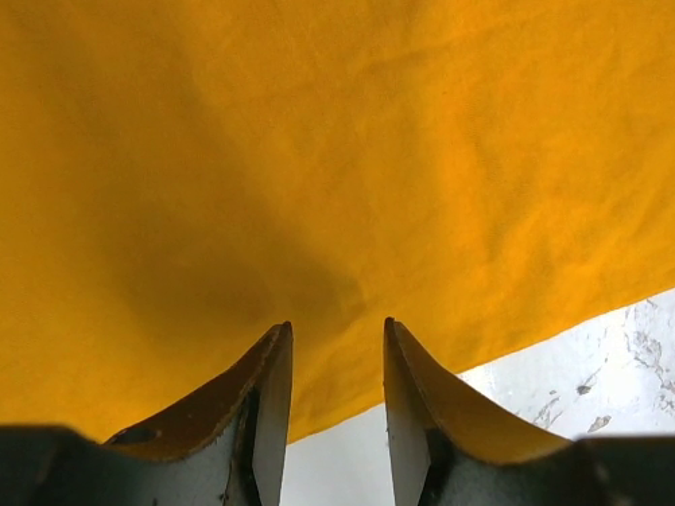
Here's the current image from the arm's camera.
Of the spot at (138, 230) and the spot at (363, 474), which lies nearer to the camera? the spot at (138, 230)
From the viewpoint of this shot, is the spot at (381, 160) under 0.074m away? no
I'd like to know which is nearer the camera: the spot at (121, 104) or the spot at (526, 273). the spot at (121, 104)
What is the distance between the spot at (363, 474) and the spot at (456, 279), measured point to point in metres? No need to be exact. 0.09m
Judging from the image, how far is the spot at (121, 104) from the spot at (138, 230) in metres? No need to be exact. 0.03m
